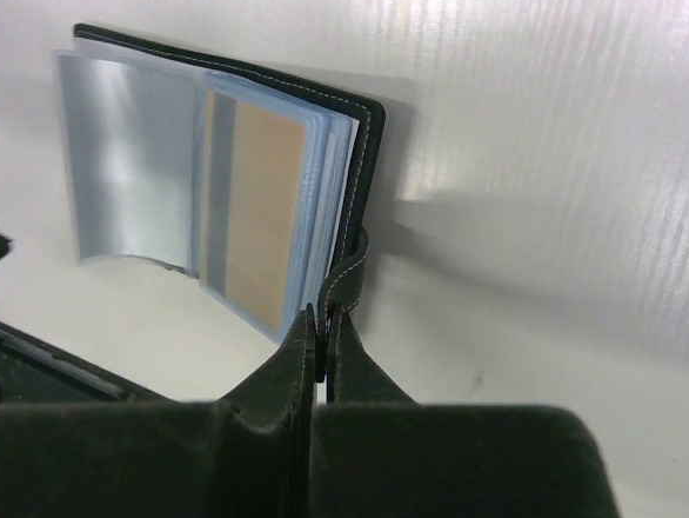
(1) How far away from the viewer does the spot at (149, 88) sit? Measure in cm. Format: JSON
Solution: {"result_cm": 18.5}
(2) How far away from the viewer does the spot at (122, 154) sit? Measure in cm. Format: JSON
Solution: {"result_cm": 19.9}
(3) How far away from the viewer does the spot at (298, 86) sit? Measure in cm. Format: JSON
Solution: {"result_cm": 16.2}
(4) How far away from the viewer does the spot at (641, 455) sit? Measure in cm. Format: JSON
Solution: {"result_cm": 16.2}
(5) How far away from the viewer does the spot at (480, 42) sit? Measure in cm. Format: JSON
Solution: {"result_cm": 13.8}
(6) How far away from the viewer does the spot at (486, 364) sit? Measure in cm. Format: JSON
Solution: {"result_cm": 17.7}
